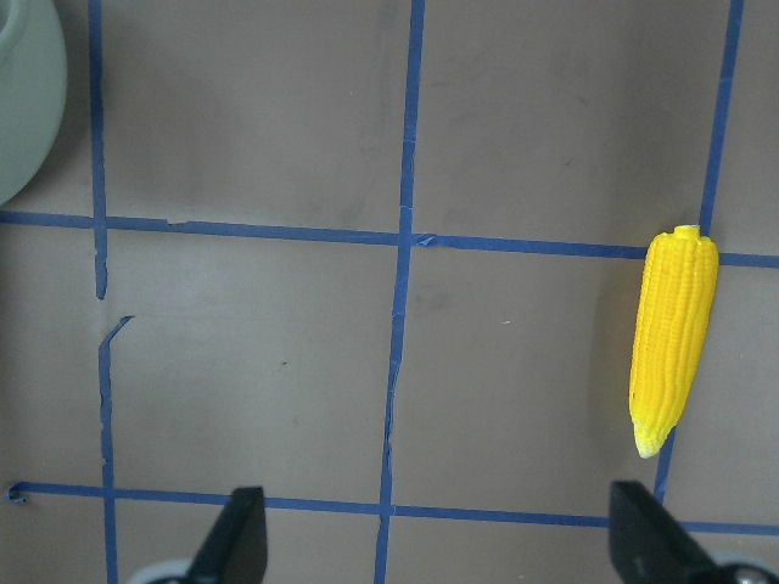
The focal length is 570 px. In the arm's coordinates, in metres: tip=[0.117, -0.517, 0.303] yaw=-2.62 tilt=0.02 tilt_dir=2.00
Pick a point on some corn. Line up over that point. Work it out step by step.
Corn: at (683, 258)
Spot straight below the gripper: (410, 316)
Offset right in the image ~ 0.198 m
Offset up in the image ~ 0.047 m
Image right, in the arm's axes = (cos(yaw), sin(yaw)) = (cos(-2.62), sin(-2.62)) = (-0.867, -0.498)
Image up, in the arm's axes = (-sin(yaw), cos(yaw)) = (0.498, -0.867)
Move = offset right * image right + offset up * image up = 0.198 * (-0.867, -0.498) + 0.047 * (0.498, -0.867) = (-0.148, -0.139) m
New position = tip + move = (0.117, -0.517) + (-0.148, -0.139) = (-0.031, -0.656) m
Distance to move = sqrt((-0.148)**2 + (-0.139)**2) = 0.203 m
Already lined up (within 0.02 m)? 0.203 >= 0.02, so no
